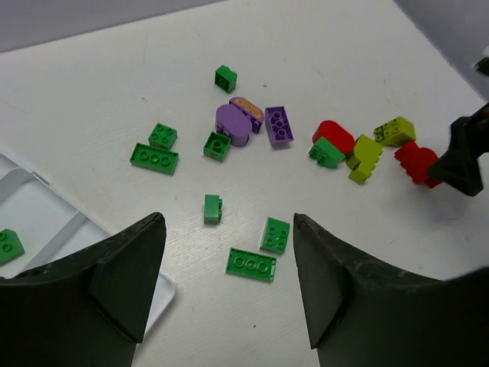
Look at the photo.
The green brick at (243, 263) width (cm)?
3.1
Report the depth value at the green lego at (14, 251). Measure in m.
0.362
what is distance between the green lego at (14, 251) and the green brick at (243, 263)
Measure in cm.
28.3
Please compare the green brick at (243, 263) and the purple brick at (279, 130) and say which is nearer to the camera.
green brick
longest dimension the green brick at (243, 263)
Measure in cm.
6.3
